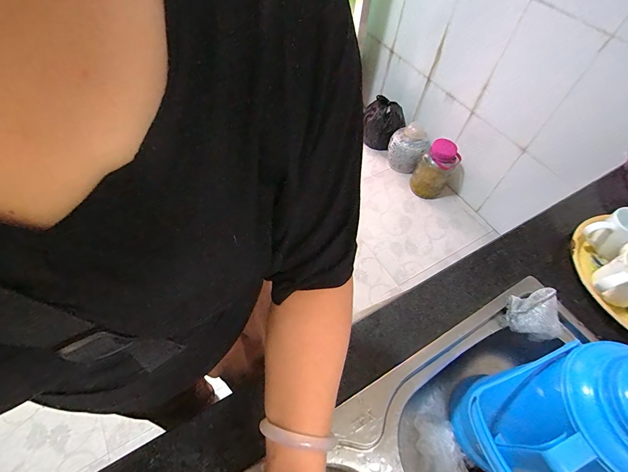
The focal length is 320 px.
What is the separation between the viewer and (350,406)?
0.458 metres

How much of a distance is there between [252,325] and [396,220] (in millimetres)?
1395

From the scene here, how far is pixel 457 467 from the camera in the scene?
55.2cm

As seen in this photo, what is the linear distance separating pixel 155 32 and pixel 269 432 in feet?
0.967

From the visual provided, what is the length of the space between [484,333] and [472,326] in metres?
0.030

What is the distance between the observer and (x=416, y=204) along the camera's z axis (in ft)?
5.716

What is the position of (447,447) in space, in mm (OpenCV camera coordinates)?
(234, 370, 558)

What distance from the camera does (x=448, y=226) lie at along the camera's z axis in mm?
1678

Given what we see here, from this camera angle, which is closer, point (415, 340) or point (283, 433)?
point (283, 433)

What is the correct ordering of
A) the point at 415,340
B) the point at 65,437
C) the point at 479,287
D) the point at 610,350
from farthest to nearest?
the point at 65,437
the point at 479,287
the point at 415,340
the point at 610,350

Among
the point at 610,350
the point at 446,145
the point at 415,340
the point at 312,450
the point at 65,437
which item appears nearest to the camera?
the point at 312,450

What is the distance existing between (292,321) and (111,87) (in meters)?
0.228

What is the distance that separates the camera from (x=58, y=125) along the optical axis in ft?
0.402

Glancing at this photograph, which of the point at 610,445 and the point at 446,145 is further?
the point at 446,145

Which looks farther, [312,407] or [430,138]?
[430,138]

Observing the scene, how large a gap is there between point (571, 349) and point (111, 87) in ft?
1.749

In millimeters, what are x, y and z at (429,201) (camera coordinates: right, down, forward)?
(639, -189, 1765)

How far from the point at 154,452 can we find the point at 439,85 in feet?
5.870

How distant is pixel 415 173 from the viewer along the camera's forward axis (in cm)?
173.4

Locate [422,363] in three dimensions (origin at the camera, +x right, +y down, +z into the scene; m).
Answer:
(0.174, 0.205, 0.513)

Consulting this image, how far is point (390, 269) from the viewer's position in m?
1.500

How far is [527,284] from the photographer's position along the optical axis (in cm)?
60.4

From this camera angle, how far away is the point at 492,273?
0.624 meters
